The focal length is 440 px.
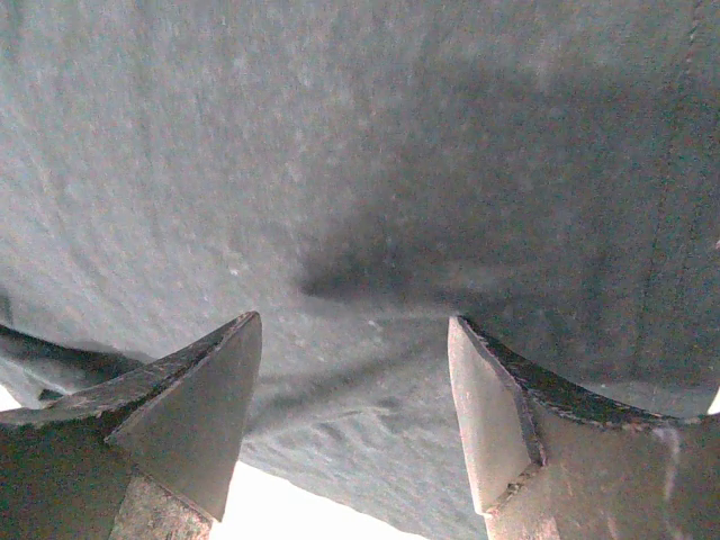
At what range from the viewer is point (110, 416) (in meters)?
0.066

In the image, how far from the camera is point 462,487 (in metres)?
0.225

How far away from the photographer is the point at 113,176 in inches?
6.65

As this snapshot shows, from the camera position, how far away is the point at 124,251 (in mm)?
199

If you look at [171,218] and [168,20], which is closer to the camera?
[168,20]

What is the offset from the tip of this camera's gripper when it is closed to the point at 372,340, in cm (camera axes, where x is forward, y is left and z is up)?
(1.9, -0.7, -0.9)

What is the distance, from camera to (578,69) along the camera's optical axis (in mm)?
89

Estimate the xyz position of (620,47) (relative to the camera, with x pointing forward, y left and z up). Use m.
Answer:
(0.084, -0.048, 0.042)

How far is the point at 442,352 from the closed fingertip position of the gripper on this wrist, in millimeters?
34

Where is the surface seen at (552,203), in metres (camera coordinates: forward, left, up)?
(0.109, -0.045, 0.016)

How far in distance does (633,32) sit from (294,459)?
0.283 metres

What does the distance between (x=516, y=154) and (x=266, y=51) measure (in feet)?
0.223

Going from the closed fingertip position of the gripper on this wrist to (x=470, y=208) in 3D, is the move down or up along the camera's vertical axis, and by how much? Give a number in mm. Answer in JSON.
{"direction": "up", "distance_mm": 34}

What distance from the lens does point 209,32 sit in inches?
4.50

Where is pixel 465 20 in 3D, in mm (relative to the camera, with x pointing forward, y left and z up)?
(91, -20, 51)

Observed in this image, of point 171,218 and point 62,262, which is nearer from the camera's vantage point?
point 171,218

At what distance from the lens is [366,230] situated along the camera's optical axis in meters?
0.137

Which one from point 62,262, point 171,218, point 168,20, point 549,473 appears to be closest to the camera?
point 549,473

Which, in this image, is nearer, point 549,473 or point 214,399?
point 549,473

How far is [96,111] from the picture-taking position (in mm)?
150

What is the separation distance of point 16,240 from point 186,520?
8.66 inches

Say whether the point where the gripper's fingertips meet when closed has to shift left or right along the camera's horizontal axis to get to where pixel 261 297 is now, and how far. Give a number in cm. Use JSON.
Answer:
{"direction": "left", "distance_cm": 3.8}

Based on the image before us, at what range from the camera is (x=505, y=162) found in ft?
0.350

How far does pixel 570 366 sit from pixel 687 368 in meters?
0.030

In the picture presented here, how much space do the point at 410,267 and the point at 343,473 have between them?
0.184m

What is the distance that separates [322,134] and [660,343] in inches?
4.32

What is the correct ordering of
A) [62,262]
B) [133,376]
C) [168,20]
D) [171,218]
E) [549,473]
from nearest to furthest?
[549,473]
[133,376]
[168,20]
[171,218]
[62,262]
